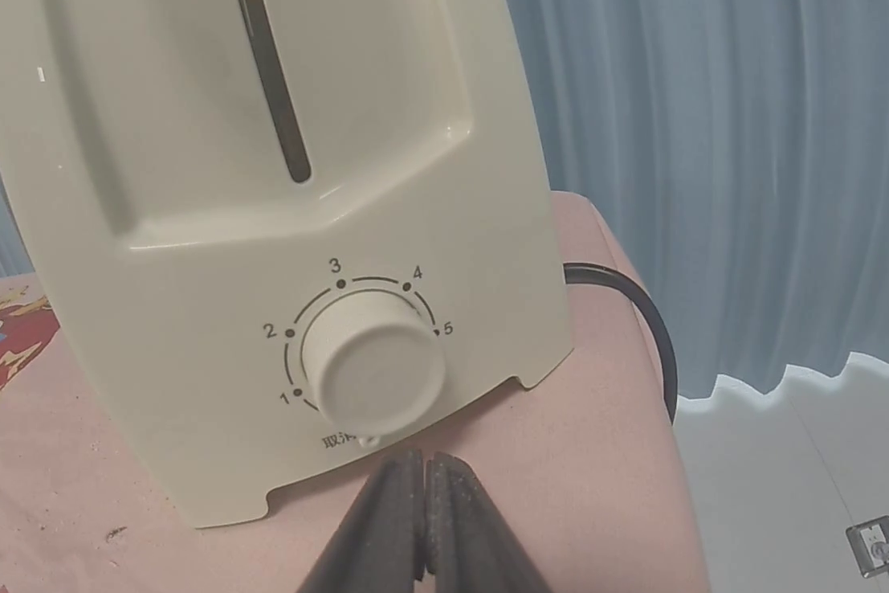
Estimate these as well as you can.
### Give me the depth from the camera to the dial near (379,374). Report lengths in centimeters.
8.2cm.

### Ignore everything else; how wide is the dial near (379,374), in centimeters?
2.8cm.

